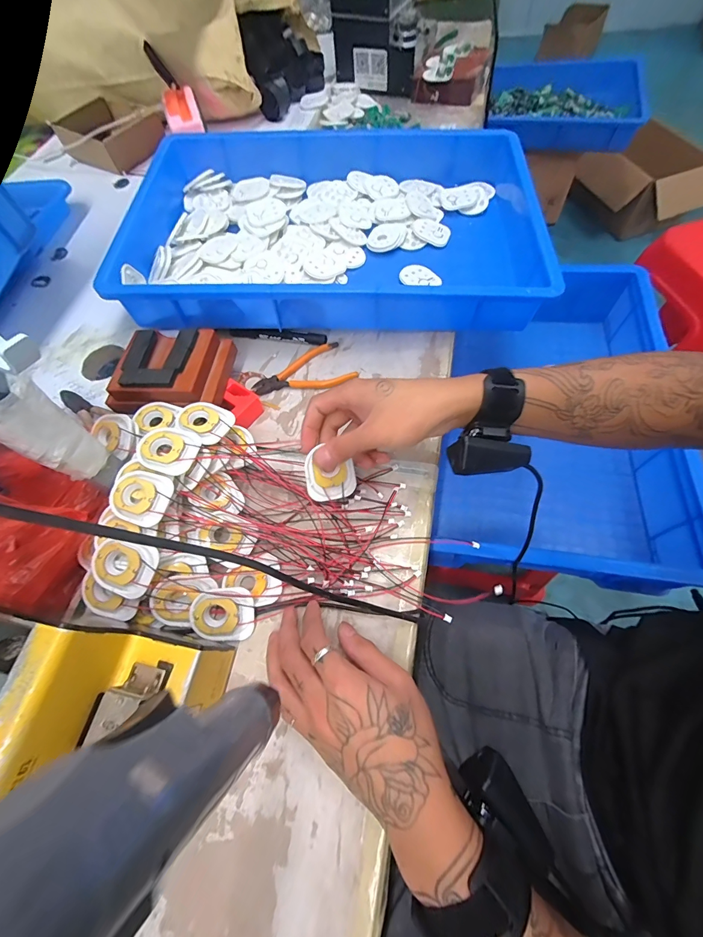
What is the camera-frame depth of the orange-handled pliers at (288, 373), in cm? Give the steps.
Edge pixels: (251, 389), (358, 374)
Real size across the line of sight: about 14.0 cm
Size in the image = sqrt((358 - 251)^2 + (389 - 374)^2) = 108 px
Focal length: about 370 px
Distance = focal length * real size / size in the image = 370 * 14.0 / 108 = 48.0 cm
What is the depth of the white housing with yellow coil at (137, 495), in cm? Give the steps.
Edge pixels: (112, 488), (168, 506)
Real size across the line of sight: about 5.7 cm
Size in the image = sqrt((168 - 112)^2 + (506 - 488)^2) = 59 px
Distance = focal length * real size / size in the image = 370 * 5.7 / 59 = 35.7 cm
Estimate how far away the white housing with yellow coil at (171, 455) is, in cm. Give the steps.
Edge pixels: (141, 438), (190, 467)
Real size across the line of sight: about 5.8 cm
Size in the image = sqrt((190 - 141)^2 + (467 - 438)^2) = 57 px
Distance = focal length * real size / size in the image = 370 * 5.8 / 57 = 37.6 cm
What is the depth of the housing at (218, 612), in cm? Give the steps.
Edge pixels: (188, 615), (254, 615)
Real size across the line of sight: about 6.2 cm
Size in the image = 254 - 188 = 66 px
Distance = focal length * real size / size in the image = 370 * 6.2 / 66 = 34.8 cm
